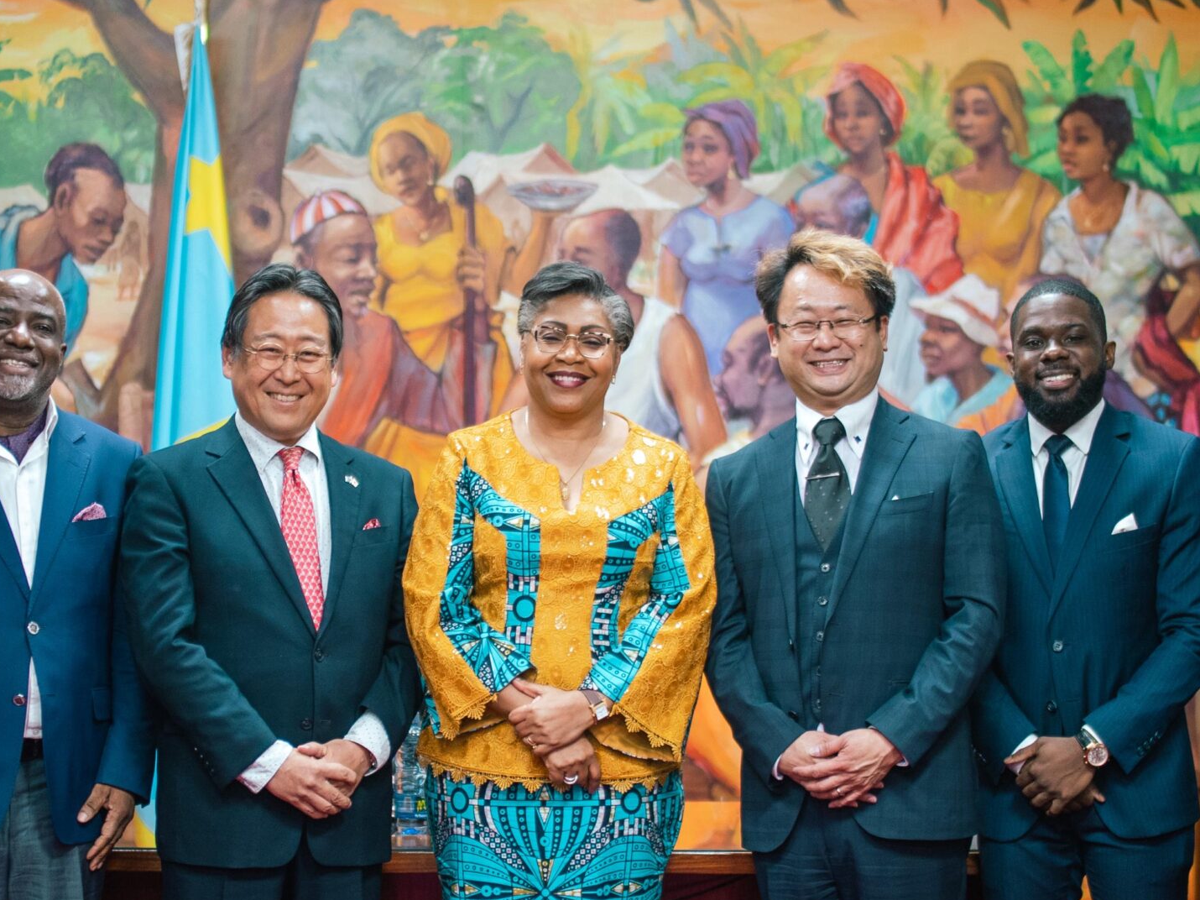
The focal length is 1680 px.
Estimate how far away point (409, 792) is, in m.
3.396
